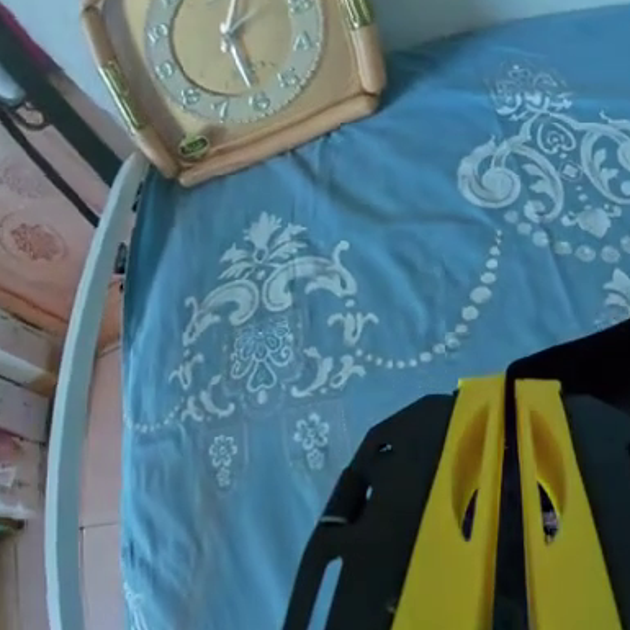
Input: For this image, is the camera closer to the surface at x=238, y=573 or not, when compared with the surface at x=387, y=139?
Output: Yes.
Input: Which one is deeper in the image, the surface at x=305, y=220 or the surface at x=229, y=612? Reply in plain English.
Output: The farther one is the surface at x=305, y=220.
Input: From the camera's point of view, how much farther is the surface at x=139, y=454 than the surface at x=581, y=236 (meters)? Reply in plain English.
Output: Estimated 0.150 m.
Input: How far is the surface at x=473, y=67 from where the picture was taken (meters)? Reply in plain English.
Output: About 0.521 m from the camera.
Input: Distance between the surface at x=305, y=220 and the surface at x=139, y=454 please
Give it in meters. Reply in plain English.
Output: roughly 0.309 m
